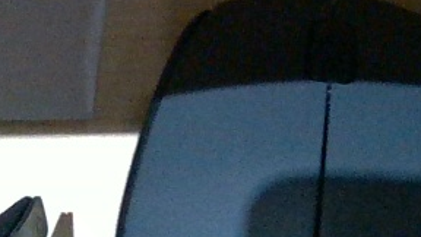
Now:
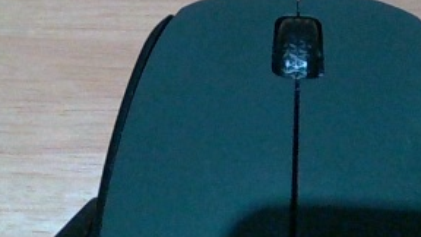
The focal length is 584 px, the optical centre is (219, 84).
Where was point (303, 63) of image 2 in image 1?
moved
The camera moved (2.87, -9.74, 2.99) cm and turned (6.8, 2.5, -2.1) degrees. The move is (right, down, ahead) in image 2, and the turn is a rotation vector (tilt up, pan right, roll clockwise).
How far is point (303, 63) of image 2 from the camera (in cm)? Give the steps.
Match in image 1: it moved, so can't triangulate
Estimated depth ≈ 9.4 cm
